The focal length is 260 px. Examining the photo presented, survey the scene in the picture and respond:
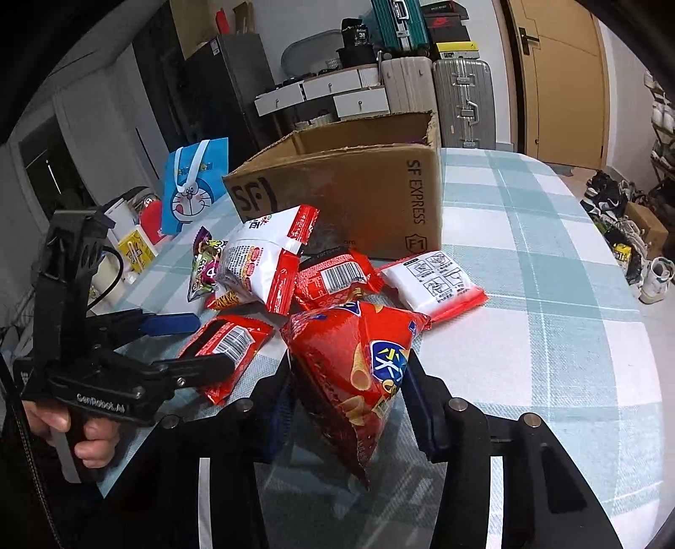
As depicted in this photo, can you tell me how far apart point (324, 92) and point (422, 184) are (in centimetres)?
224.4

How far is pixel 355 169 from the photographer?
0.629 ft

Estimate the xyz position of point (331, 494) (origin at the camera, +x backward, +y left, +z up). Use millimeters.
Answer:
(-121, 11, -121)

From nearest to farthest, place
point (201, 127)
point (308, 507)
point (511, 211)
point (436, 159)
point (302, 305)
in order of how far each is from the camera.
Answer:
point (308, 507) → point (436, 159) → point (302, 305) → point (511, 211) → point (201, 127)

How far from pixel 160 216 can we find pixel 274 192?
87.9 centimetres

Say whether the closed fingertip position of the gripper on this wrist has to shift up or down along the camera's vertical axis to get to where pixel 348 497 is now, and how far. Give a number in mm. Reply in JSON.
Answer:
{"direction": "down", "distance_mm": 84}

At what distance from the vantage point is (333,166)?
19.6cm

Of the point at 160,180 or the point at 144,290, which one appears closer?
the point at 144,290

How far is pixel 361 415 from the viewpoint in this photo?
0.085 m

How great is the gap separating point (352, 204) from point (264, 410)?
188 millimetres

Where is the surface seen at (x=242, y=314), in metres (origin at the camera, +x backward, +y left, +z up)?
(-0.244, 0.108, -0.022)

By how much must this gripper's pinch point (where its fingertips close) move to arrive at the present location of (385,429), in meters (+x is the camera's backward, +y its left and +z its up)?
(-0.016, -0.021, -0.049)

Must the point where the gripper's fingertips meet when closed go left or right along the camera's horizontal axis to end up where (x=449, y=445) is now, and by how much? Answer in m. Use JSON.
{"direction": "right", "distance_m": 0.028}

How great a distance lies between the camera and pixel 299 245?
204mm

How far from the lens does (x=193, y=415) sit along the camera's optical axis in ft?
0.576

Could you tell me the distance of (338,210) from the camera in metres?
0.229

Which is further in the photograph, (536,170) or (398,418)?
(536,170)

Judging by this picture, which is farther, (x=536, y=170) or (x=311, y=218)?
(x=536, y=170)

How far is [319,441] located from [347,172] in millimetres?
201

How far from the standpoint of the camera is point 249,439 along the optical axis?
6.3 cm

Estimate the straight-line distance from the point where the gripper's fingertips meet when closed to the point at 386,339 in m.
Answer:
0.033

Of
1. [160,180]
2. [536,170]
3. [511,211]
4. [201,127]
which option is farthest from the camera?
[160,180]

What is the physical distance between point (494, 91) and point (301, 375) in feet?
9.540

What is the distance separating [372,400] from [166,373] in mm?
128

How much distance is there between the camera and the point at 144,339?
0.260 meters

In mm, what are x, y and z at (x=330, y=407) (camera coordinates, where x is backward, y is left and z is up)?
(-89, 7, -42)

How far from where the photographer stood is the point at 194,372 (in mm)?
144
